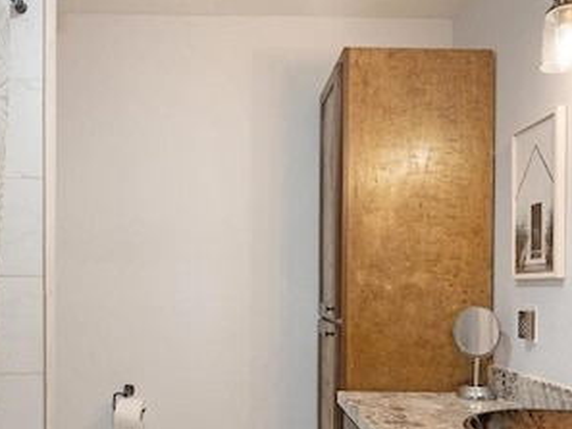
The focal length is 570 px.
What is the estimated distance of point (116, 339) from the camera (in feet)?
8.22

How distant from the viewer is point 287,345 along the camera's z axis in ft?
8.50

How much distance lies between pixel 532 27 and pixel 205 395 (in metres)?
1.93

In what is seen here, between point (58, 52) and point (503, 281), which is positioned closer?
point (503, 281)

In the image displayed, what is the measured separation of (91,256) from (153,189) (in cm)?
42

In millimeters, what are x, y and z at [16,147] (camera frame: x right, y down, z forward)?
(-849, -207, 1746)

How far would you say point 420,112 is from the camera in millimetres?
2211

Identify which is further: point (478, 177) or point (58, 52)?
point (58, 52)

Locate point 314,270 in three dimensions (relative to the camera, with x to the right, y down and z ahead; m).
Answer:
(0.13, 0.27, 2.65)

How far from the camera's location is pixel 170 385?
98.8 inches

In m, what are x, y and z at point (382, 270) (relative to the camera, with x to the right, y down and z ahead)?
(0.35, 0.21, 2.11)

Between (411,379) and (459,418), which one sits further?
(411,379)

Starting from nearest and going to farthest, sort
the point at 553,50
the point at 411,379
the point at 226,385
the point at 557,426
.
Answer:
the point at 557,426
the point at 553,50
the point at 411,379
the point at 226,385

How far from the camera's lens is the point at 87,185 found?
2579mm

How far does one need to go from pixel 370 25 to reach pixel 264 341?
155cm

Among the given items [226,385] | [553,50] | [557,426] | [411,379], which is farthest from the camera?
[226,385]

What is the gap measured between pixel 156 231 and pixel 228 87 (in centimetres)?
75

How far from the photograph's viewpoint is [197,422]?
98.5 inches

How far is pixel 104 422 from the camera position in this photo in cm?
245

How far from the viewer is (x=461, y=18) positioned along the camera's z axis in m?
2.74

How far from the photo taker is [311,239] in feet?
8.75

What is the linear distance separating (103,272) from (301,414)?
3.73ft

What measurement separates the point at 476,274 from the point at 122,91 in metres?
1.73
